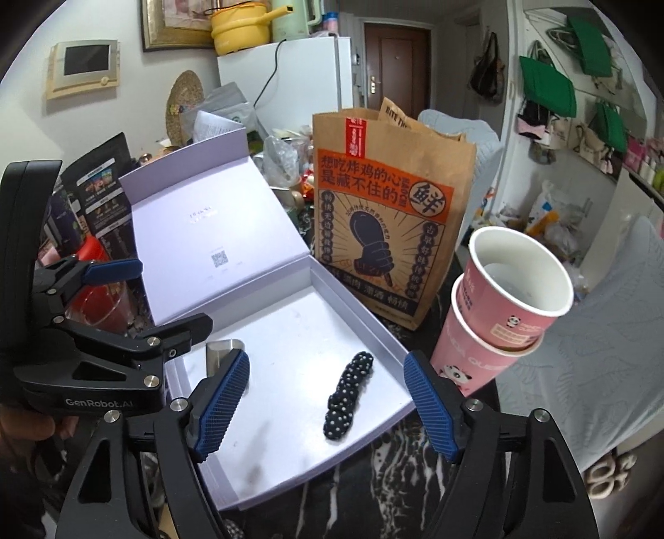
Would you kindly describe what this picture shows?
A black gripper with blue ridged pads is held over an open pale lavender box containing a black-and-white dotted item and a small metallic object, with a printed brown paper bag and stacked pink paper cups beside it in a cluttered room.
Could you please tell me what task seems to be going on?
Possibly packing or unpacking a box
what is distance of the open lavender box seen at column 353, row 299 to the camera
That's 28 cm.
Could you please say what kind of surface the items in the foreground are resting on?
A dark, marble-patterned tabletop
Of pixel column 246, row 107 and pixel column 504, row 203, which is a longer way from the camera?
The more distant is pixel column 504, row 203.
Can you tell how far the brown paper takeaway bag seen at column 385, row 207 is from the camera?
23 cm from the camera.
